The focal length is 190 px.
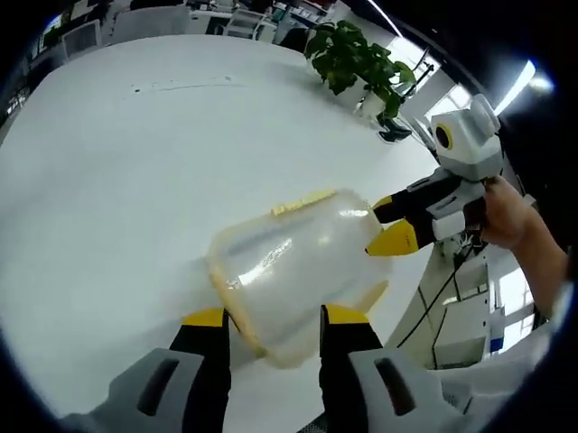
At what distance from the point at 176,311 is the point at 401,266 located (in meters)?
0.349

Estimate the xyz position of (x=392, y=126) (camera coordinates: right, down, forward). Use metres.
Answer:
(0.431, -0.369, 0.612)

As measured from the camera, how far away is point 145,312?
12.5 centimetres

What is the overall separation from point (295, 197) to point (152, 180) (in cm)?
18.5

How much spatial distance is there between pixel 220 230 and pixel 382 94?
23.39 inches

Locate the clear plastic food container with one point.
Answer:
(293, 266)

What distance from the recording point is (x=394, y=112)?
48.8 cm

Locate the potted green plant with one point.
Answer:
(354, 58)

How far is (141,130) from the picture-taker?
19.7 centimetres

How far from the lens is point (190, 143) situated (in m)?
0.223

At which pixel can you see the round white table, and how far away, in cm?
(135, 171), 17.3 cm

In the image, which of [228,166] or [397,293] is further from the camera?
[397,293]

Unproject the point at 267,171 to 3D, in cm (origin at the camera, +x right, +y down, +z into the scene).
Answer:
(-2.3, -6.4, 25.5)

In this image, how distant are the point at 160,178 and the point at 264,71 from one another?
0.448m

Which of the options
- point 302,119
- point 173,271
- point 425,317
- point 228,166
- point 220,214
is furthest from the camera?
point 425,317

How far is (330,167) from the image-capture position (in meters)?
0.321

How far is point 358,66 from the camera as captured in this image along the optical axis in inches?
15.46

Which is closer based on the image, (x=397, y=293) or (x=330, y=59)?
(x=397, y=293)

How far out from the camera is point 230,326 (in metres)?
0.156

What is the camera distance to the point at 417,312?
140.1cm
